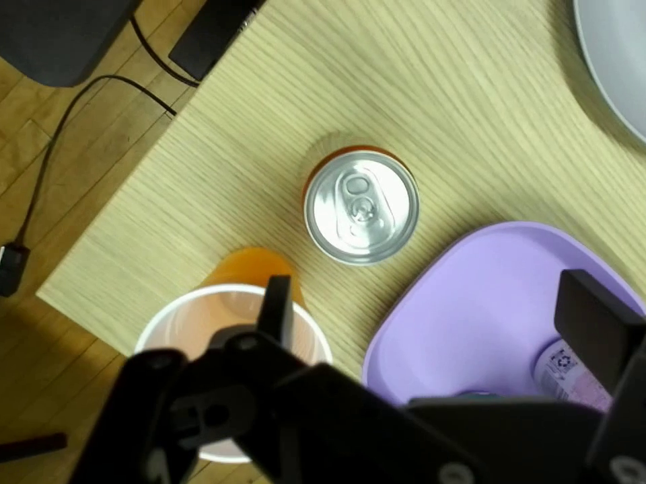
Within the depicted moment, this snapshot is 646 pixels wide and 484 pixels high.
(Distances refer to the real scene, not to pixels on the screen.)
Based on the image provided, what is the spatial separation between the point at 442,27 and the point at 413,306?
186mm

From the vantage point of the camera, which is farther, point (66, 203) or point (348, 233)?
point (66, 203)

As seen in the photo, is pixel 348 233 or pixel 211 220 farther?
pixel 211 220

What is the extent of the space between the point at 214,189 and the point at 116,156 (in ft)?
2.65

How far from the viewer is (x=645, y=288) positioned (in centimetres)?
35.9

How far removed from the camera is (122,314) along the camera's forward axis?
0.35 m

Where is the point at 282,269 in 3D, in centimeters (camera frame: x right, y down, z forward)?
(-2.6, 1.8, 31.8)

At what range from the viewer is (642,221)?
34.5 cm

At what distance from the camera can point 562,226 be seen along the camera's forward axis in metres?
0.34

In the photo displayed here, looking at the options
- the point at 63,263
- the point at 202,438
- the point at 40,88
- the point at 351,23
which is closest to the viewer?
the point at 202,438

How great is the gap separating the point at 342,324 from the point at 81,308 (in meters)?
0.18

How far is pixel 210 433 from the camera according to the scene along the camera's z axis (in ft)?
0.38

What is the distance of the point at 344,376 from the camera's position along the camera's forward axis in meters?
0.10

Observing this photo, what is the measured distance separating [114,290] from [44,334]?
3.077 ft

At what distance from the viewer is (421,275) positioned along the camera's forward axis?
1.089 feet

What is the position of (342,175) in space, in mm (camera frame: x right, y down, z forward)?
(9, -30, 224)

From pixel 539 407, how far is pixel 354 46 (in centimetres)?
26.3

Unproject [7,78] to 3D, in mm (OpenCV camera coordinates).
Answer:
(-623, -323, 987)

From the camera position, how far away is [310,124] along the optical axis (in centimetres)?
31.9

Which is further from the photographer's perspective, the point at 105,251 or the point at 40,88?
the point at 40,88

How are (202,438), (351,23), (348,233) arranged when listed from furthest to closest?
(351,23) > (348,233) > (202,438)

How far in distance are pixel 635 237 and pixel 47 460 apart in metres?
1.35

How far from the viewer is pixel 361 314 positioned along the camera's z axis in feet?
1.17
